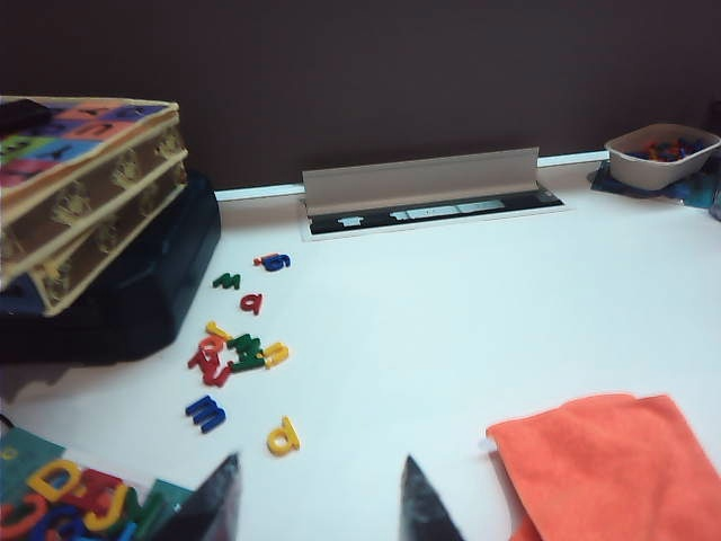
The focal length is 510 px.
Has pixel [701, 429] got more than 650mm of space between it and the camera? no
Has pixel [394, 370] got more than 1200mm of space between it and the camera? no
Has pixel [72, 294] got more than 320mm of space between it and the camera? yes
